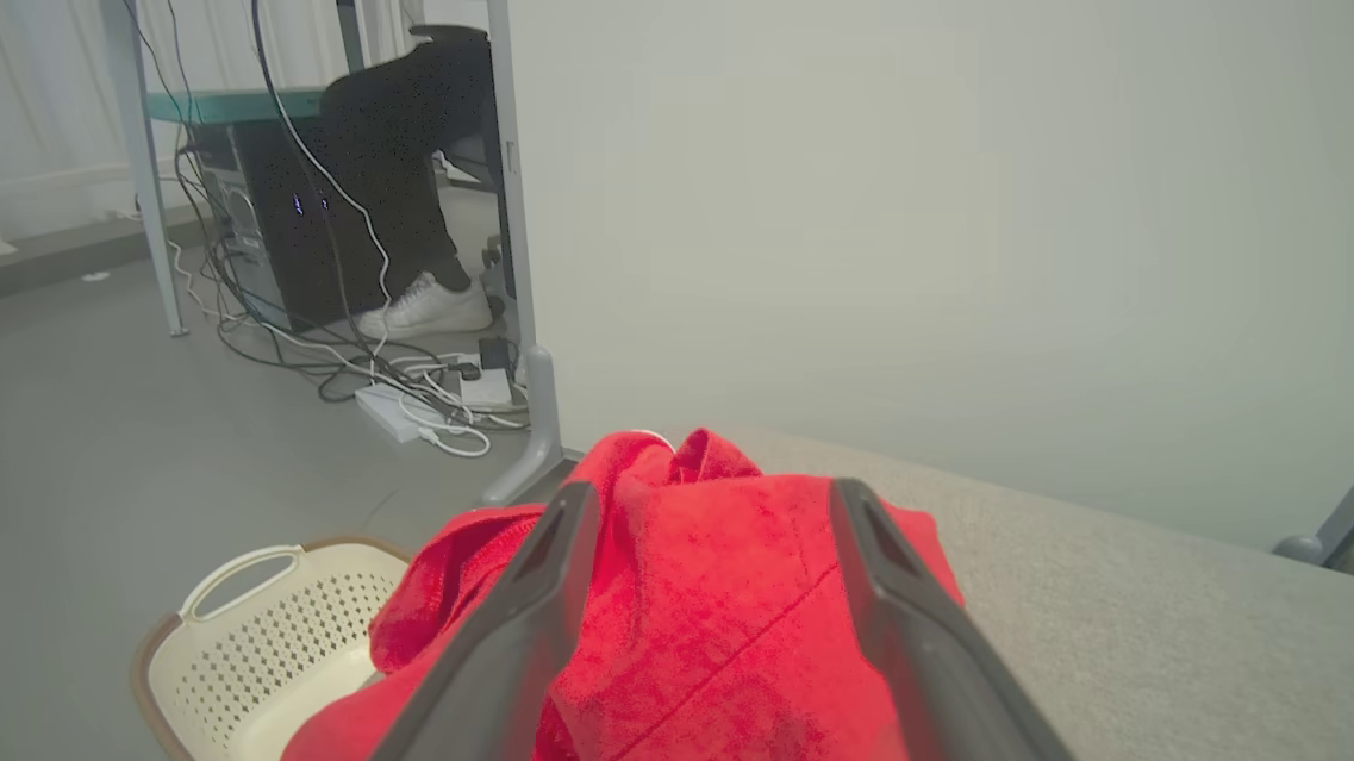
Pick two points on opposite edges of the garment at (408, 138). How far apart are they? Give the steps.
True span: about 43.5 cm
Edges: (401, 58), (420, 270)
Apparent span = sqrt((420 - 401)^2 + (270 - 58)^2) = 213 px
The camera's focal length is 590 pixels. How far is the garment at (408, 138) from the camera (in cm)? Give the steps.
Distance = focal length * true span / apparent span = 590 * 43.5 / 213 = 120.5 cm
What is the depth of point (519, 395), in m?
1.216
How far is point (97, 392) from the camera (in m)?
1.159
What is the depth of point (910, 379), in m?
0.681
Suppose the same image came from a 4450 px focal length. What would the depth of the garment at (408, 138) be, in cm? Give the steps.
Distance = focal length * true span / apparent span = 4450 * 43.5 / 213 = 908.8 cm
